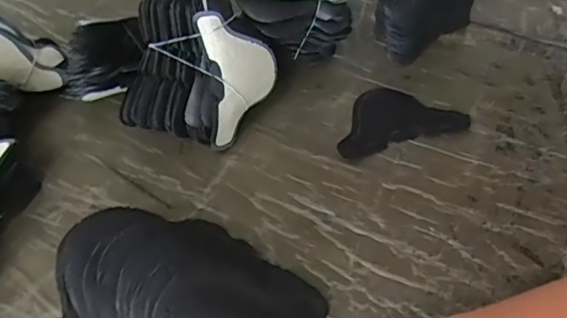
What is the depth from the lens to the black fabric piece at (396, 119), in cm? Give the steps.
Edge pixels: (338, 151), (469, 115)
Physical size parallel to the image plane ≈ 14.6 cm
Apparent size = sqrt((469 - 338)^2 + (151 - 115)^2) = 136 px
Focal length ≈ 500 px
Depth = focal length * physical size / apparent size = 500 * 14.6 / 136 = 53.7 cm
